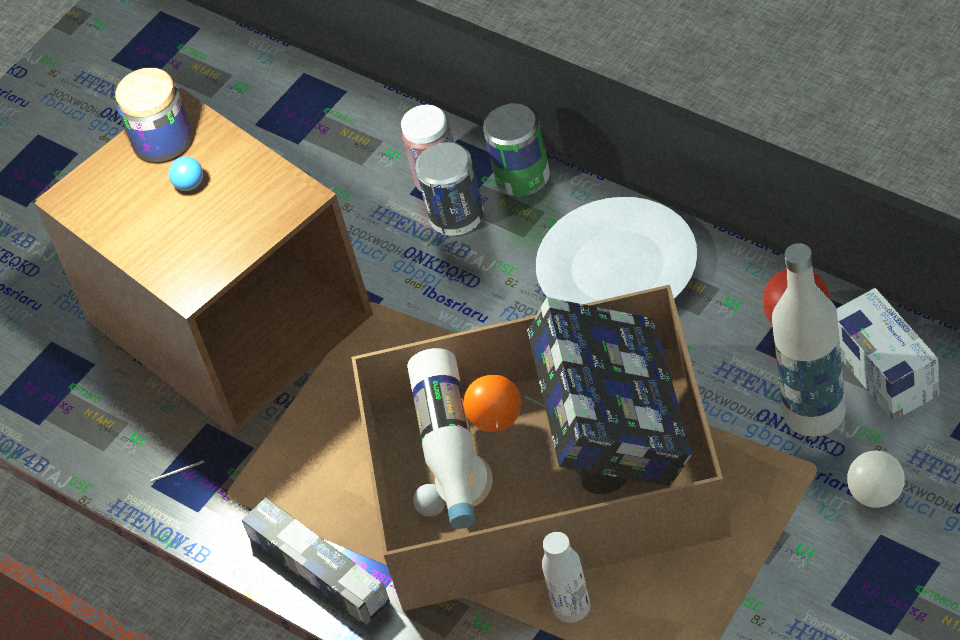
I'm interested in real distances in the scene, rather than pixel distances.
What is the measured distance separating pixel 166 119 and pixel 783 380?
2.712ft

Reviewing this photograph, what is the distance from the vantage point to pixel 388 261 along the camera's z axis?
3.41 metres

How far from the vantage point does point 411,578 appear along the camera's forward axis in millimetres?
3014

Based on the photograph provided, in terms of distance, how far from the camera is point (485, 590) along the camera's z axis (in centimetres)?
305.7

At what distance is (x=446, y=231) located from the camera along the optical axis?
3.41m

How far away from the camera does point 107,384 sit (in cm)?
335.6

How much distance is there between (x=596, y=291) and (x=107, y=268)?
624 millimetres

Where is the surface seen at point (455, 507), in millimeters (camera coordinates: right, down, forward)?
(-29, 219, 3012)

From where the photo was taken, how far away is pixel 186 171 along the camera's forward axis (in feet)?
10.45

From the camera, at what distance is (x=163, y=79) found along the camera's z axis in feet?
10.52

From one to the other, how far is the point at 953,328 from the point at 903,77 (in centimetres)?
142.8

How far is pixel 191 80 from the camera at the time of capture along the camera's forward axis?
3.68 meters

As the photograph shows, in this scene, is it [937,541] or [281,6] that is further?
[281,6]

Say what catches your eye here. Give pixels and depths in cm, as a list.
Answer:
- ball (875, 479): 299.8 cm

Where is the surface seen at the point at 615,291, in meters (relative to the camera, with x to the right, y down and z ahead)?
(0.174, -0.037, 3.310)

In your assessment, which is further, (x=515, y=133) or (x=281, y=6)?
(x=281, y=6)

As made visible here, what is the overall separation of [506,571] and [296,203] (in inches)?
20.79

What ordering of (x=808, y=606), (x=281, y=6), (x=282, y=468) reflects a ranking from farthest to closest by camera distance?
(x=281, y=6) > (x=282, y=468) > (x=808, y=606)
